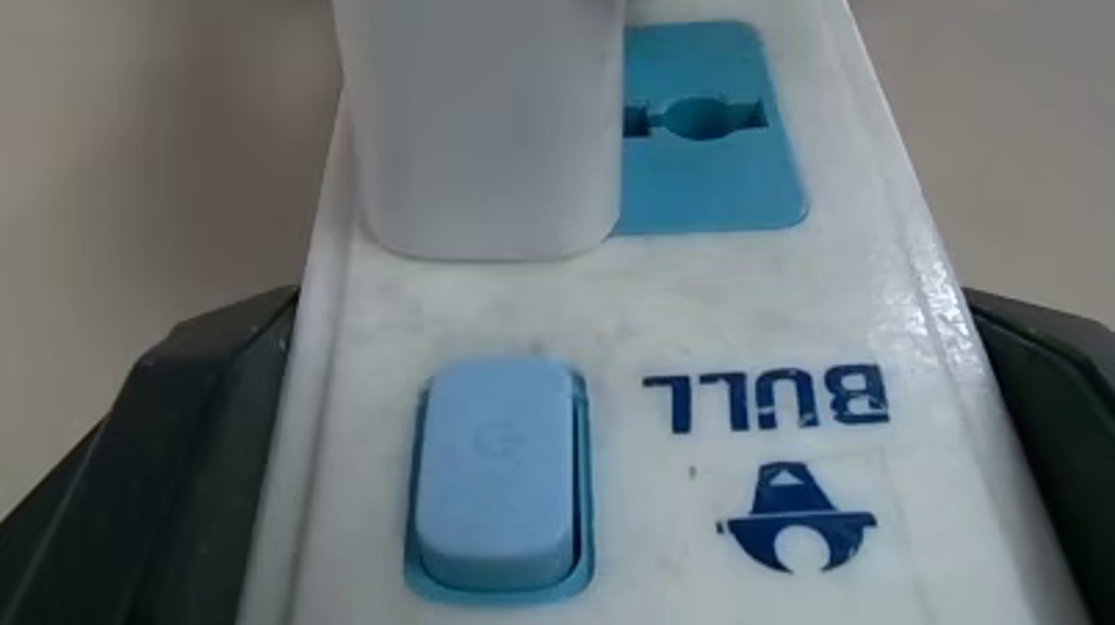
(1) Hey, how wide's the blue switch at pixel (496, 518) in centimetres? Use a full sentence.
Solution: The real width of the blue switch at pixel (496, 518) is roughly 1.1 centimetres.
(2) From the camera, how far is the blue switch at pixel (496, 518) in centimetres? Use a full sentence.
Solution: The picture puts the blue switch at pixel (496, 518) at a depth of 7.2 centimetres.
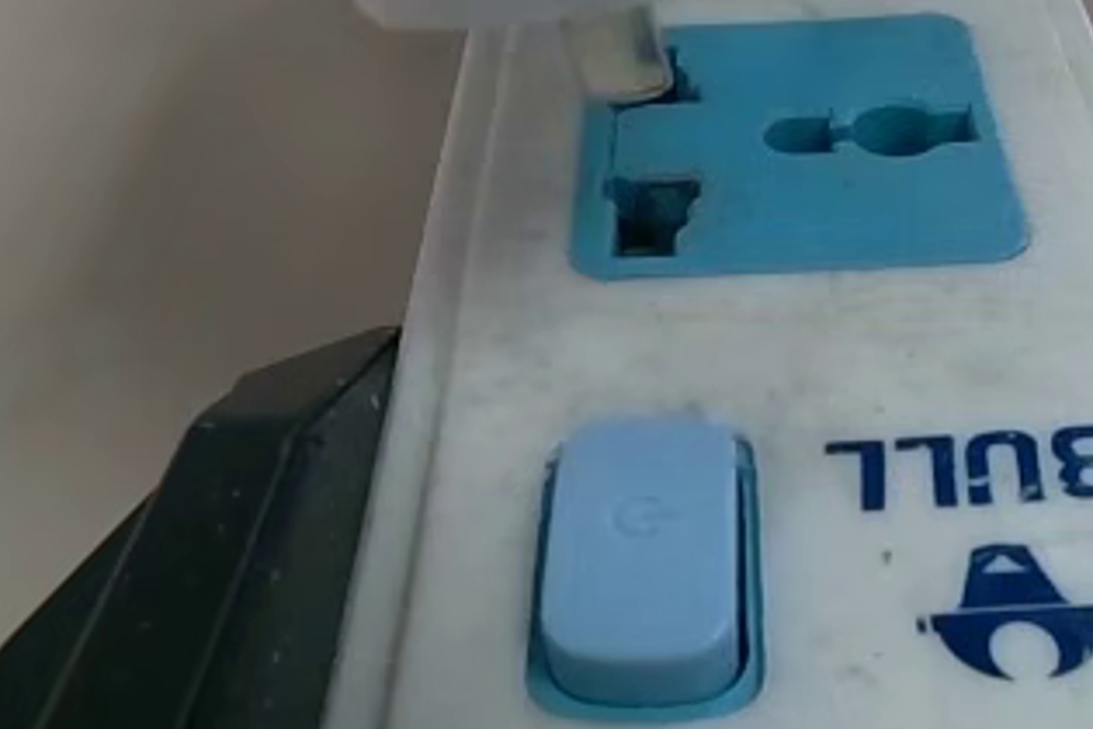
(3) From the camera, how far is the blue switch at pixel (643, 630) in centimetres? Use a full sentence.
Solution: The picture puts the blue switch at pixel (643, 630) at a depth of 7.0 centimetres.
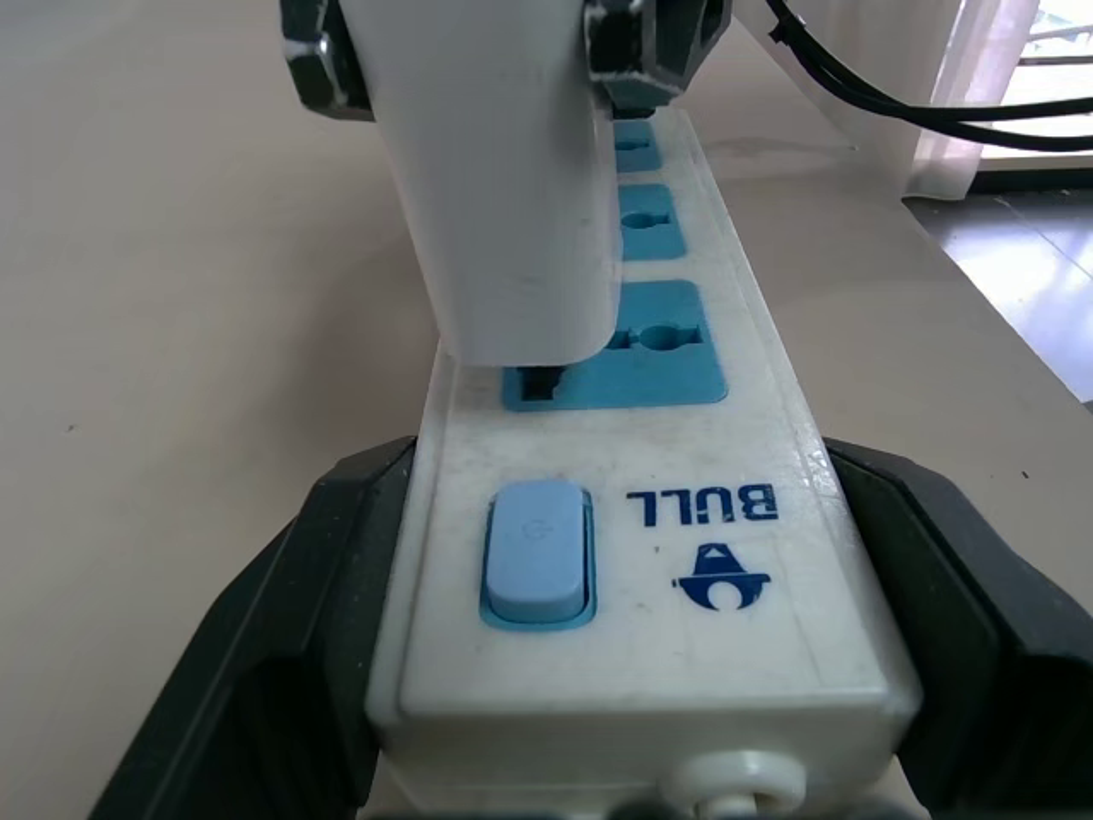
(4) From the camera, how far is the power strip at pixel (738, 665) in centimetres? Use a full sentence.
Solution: The picture puts the power strip at pixel (738, 665) at a depth of 6.6 centimetres.
